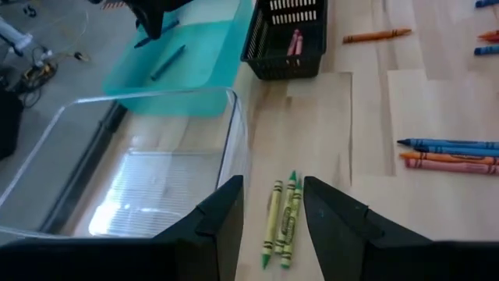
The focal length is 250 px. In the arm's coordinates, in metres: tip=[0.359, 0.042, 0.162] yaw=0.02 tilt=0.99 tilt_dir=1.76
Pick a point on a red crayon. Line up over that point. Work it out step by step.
Red crayon: at (472, 168)
Where the gripper would land: (304, 261)
Offset right in the image: about 0.171 m
Offset up in the image: about 0.074 m
Image right, in the arm's axes = (cos(yaw), sin(yaw)) = (cos(0.02), sin(0.02)) = (1.000, 0.020)
Image up, in the arm's axes = (-sin(yaw), cos(yaw)) = (-0.020, 1.000)
Move = offset right * image right + offset up * image up = 0.171 * (1.000, 0.020) + 0.074 * (-0.020, 1.000) = (0.170, 0.077) m
New position = tip + move = (0.359, 0.042) + (0.170, 0.077) = (0.529, 0.119) m
Length of the move = sqrt(0.170^2 + 0.077^2) = 0.187 m
Lined up already (within 0.02 m)? 0.187 >= 0.02, so no
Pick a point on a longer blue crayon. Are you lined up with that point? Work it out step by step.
Longer blue crayon: at (409, 141)
Where the gripper would land: (304, 261)
Offset right in the image: about 0.127 m
Offset up in the image: about 0.111 m
Image right, in the arm's axes = (cos(yaw), sin(yaw)) = (cos(0.02), sin(0.02)) = (1.000, 0.020)
Image up, in the arm's axes = (-sin(yaw), cos(yaw)) = (-0.020, 1.000)
Move = offset right * image right + offset up * image up = 0.127 * (1.000, 0.020) + 0.111 * (-0.020, 1.000) = (0.125, 0.114) m
New position = tip + move = (0.359, 0.042) + (0.125, 0.114) = (0.484, 0.156) m
Length of the move = sqrt(0.125^2 + 0.114^2) = 0.169 m
Lined up (within 0.02 m)? 0.169 >= 0.02, so no
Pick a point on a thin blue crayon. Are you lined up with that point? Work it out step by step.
Thin blue crayon: at (480, 50)
Where the gripper would land: (304, 261)
Offset right in the image: about 0.244 m
Offset up in the image: about 0.226 m
Image right, in the arm's axes = (cos(yaw), sin(yaw)) = (cos(0.02), sin(0.02)) = (1.000, 0.020)
Image up, in the arm's axes = (-sin(yaw), cos(yaw)) = (-0.020, 1.000)
Move = offset right * image right + offset up * image up = 0.244 * (1.000, 0.020) + 0.226 * (-0.020, 1.000) = (0.239, 0.231) m
New position = tip + move = (0.359, 0.042) + (0.239, 0.231) = (0.598, 0.273) m
Length of the move = sqrt(0.239^2 + 0.231^2) = 0.332 m
Lined up (within 0.02 m)? 0.332 >= 0.02, so no
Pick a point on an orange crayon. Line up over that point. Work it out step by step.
Orange crayon: at (382, 35)
Where the gripper would land: (304, 261)
Offset right in the image: about 0.149 m
Offset up in the image: about 0.293 m
Image right, in the arm's axes = (cos(yaw), sin(yaw)) = (cos(0.02), sin(0.02)) = (1.000, 0.020)
Image up, in the arm's axes = (-sin(yaw), cos(yaw)) = (-0.020, 1.000)
Move = offset right * image right + offset up * image up = 0.149 * (1.000, 0.020) + 0.293 * (-0.020, 1.000) = (0.143, 0.296) m
New position = tip + move = (0.359, 0.042) + (0.143, 0.296) = (0.502, 0.338) m
Length of the move = sqrt(0.143^2 + 0.296^2) = 0.329 m
Lined up already (within 0.02 m)? 0.329 >= 0.02, so no
